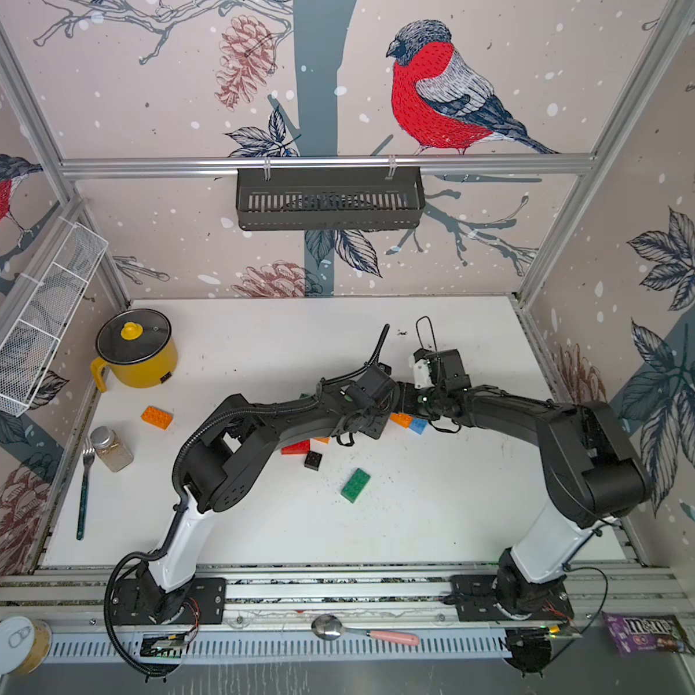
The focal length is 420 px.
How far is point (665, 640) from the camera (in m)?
0.690
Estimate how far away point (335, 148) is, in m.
0.947
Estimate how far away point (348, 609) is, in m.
0.743
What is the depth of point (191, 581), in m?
0.658
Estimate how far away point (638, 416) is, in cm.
83.2
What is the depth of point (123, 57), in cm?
80.2
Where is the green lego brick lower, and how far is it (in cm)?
(353, 487), 86.7 cm
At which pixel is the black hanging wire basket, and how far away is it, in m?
(300, 198), 1.078 m
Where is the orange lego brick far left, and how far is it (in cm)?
(156, 417), 97.2 cm
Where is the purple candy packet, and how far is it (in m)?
(629, 633), 0.697 m
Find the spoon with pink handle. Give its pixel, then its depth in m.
(327, 628), 0.734 m
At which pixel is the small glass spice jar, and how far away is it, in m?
(108, 443), 0.835 m
